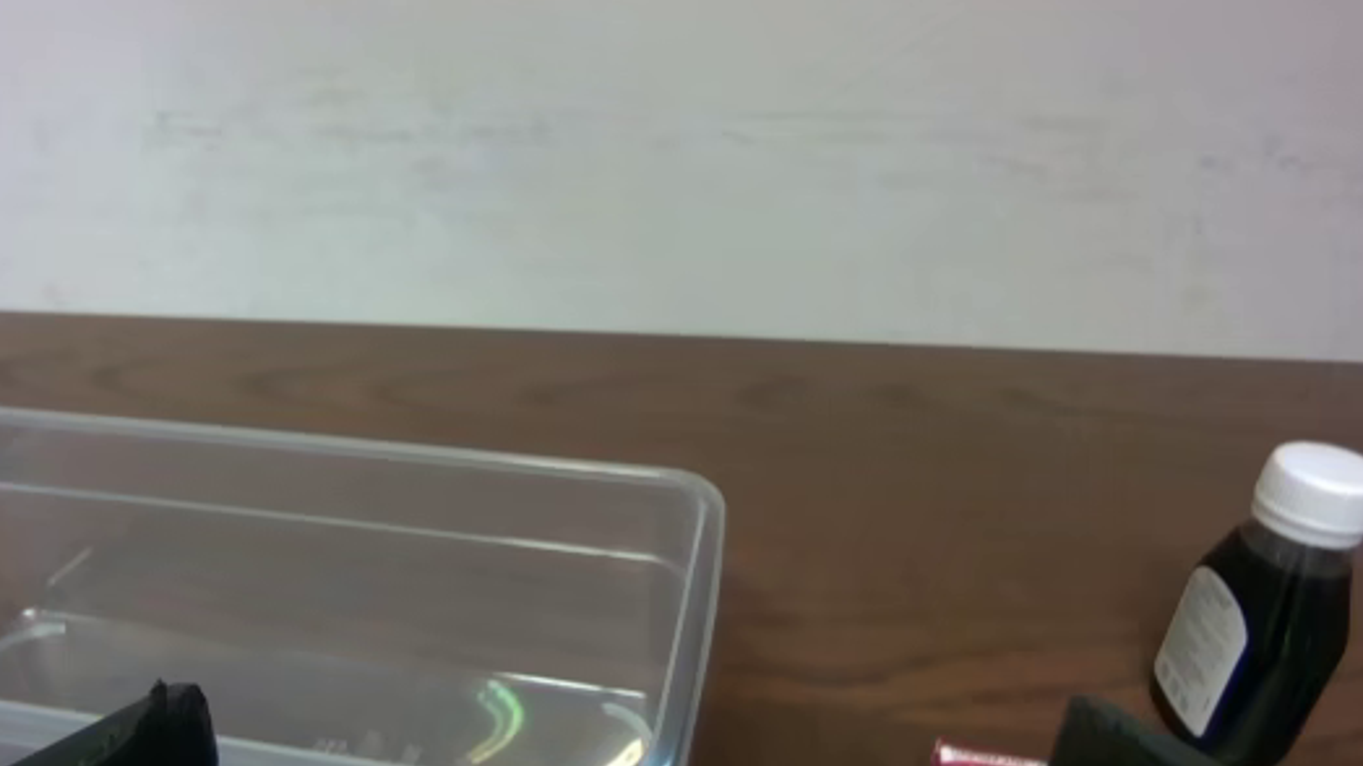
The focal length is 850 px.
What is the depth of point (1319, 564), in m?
0.253
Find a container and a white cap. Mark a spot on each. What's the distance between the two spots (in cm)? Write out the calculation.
Container: at (426, 608), depth ≈ 32.7 cm
White cap: at (1325, 488), depth ≈ 24.5 cm
Gap across the image ≈ 28.7 cm
Depth gap = 32.7 - 24.5 = 8.2 cm
Straight-line distance = √(gap across the image² + depth gap²) = √(28.7² + 8.2²) = 29.8 cm
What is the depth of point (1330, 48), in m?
0.470
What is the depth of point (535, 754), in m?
0.300
